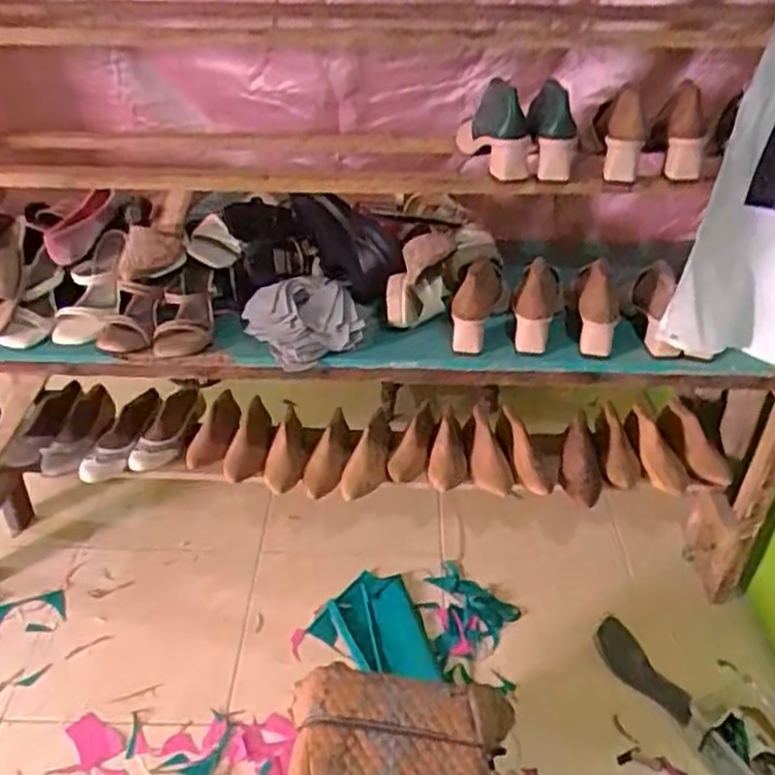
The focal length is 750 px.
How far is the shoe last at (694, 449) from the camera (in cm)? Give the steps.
Edge pixels: (668, 403), (726, 488)
Physical span parallel to the image plane ~ 21.7 cm
Span in pixels = sqrt((726 - 668)**2 + (488 - 403)**2) = 103 px
Distance from the camera = focal length * physical span / span in pixels = 750 * 21.7 / 103 = 158.0 cm
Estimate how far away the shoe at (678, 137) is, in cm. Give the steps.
Edge pixels: (682, 82), (695, 181)
Physical span parallel to the image plane ~ 16.0 cm
Span in pixels = sqrt((695 - 682)**2 + (181 - 82)**2) = 100 px
Distance from the camera = focal length * physical span / span in pixels = 750 * 16.0 / 100 = 120.0 cm
